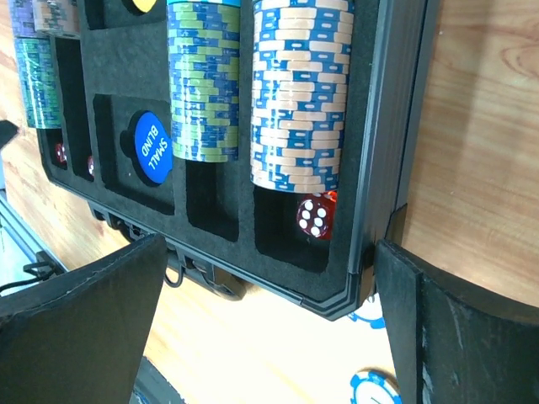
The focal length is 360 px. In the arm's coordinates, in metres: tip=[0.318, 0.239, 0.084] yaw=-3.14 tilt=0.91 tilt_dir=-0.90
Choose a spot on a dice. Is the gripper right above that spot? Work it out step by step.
Dice: pixel (317, 206)
Where the gripper would land: (305, 229)
Gap right in the picture ≈ 0.013 m
Gap up in the picture ≈ 0.015 m
Picture right, in the arm's axes = (cos(yaw), sin(yaw)) = (cos(-3.14), sin(-3.14)) = (-1.000, -0.002)
Picture up, in the arm's axes = (-sin(yaw), cos(yaw)) = (0.002, -1.000)
Move = gap right × picture right + gap up × picture up = 0.013 × (-1.000, -0.002) + 0.015 × (0.002, -1.000) = (-0.013, -0.015) m
Goal = tip + move = (0.318, 0.239) + (-0.013, -0.015) = (0.305, 0.224) m
Distance to move = √((-0.013)² + (-0.015)²) = 0.01985 m
Lined up (within 0.02 m)? 0.01985 < 0.02, so yes
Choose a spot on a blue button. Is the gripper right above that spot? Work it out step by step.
Blue button: pixel (153, 145)
Where the gripper would land: (305, 229)
Gap right in the picture ≈ -0.114 m
Gap up in the picture ≈ 0.036 m
Picture right, in the arm's axes = (cos(yaw), sin(yaw)) = (cos(-3.14), sin(-3.14)) = (-1.000, -0.002)
Picture up, in the arm's axes = (-sin(yaw), cos(yaw)) = (0.002, -1.000)
Move = gap right × picture right + gap up × picture up = -0.114 × (-1.000, -0.002) + 0.036 × (0.002, -1.000) = (0.114, -0.036) m
Goal = tip + move = (0.318, 0.239) + (0.114, -0.036) = (0.432, 0.203) m
Distance to move = √(0.114² + (-0.036)²) = 0.120 m
Lined up (within 0.02 m)? 0.120 ≥ 0.02, so no
